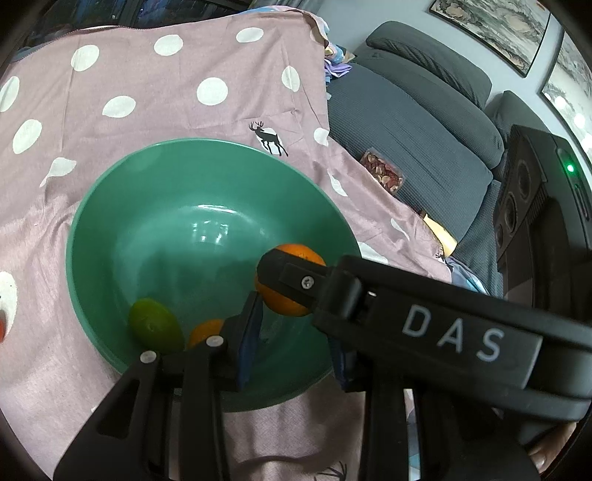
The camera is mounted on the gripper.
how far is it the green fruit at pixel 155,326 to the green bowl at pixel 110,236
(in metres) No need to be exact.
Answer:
approximately 0.08m
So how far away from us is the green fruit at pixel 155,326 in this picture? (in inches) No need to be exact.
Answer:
approximately 5in
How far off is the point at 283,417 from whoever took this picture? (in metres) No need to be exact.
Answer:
approximately 0.13m
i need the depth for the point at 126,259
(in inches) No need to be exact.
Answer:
approximately 6in
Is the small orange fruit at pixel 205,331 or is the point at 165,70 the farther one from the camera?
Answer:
the point at 165,70
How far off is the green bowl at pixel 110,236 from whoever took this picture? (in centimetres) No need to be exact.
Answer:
approximately 13cm
